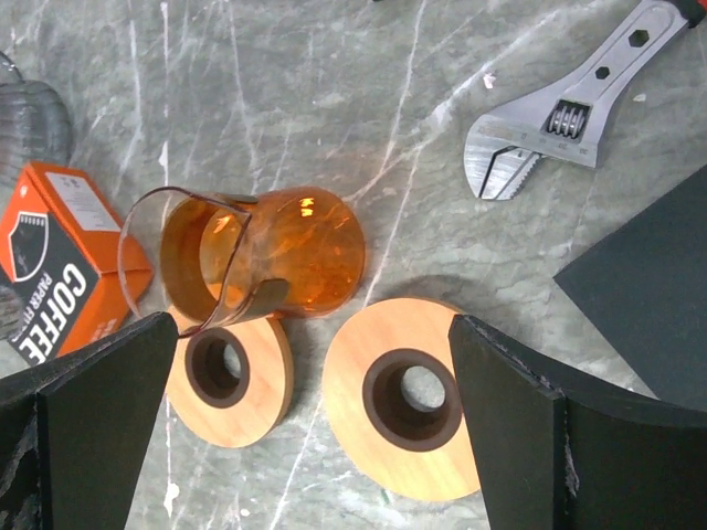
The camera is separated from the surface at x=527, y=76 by 10.6 inches.
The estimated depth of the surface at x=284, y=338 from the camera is 13.0 inches.
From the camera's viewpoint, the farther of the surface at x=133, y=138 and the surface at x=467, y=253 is the surface at x=133, y=138.
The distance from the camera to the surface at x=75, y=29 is 17.0 inches.
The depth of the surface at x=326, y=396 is 12.2 inches.
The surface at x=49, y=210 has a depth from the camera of 14.7 inches.
